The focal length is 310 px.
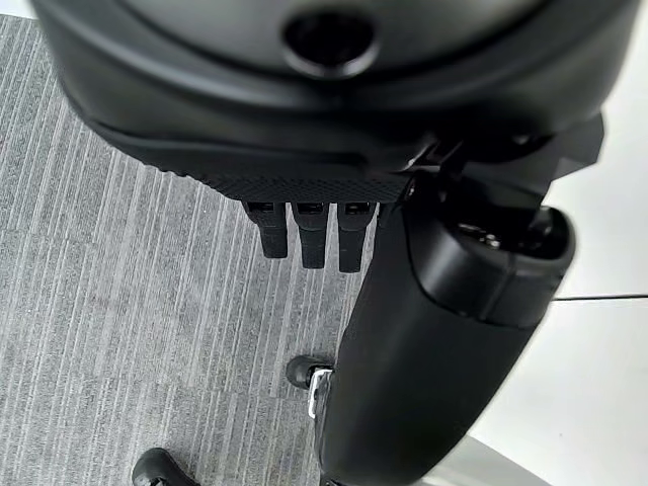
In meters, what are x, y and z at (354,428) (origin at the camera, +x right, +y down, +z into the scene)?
(0.005, 0.050, 0.090)

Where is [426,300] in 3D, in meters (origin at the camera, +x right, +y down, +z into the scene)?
(0.018, 0.009, 0.061)

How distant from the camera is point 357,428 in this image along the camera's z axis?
3.50 inches

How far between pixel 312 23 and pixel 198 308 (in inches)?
23.46

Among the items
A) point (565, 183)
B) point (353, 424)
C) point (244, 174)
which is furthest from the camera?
point (565, 183)

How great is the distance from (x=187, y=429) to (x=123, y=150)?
635mm

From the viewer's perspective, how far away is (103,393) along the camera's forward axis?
1.762 ft

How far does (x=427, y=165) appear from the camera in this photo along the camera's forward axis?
61 millimetres

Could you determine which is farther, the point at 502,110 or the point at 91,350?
the point at 91,350

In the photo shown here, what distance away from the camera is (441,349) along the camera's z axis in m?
0.07

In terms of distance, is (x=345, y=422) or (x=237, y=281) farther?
(x=237, y=281)

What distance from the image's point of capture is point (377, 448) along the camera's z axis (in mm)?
91

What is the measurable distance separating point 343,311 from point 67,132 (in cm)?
60.6

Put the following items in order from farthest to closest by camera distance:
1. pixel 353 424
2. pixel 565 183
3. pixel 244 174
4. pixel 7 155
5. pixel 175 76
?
pixel 7 155 → pixel 565 183 → pixel 353 424 → pixel 244 174 → pixel 175 76

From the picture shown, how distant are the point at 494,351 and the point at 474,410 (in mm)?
19

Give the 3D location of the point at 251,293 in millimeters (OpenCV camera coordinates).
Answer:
(-164, 70, 577)

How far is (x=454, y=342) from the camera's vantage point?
0.208ft

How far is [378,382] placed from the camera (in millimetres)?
74

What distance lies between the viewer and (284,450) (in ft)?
1.87

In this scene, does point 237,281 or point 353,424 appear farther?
point 237,281

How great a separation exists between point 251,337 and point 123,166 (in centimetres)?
39.4

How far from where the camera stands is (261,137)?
53mm
